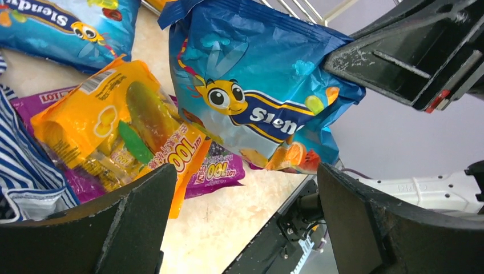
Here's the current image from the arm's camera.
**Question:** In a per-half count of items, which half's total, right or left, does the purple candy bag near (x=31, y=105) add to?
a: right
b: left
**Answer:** b: left

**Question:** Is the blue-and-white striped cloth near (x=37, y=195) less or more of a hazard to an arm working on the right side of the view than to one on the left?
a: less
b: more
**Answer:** a: less

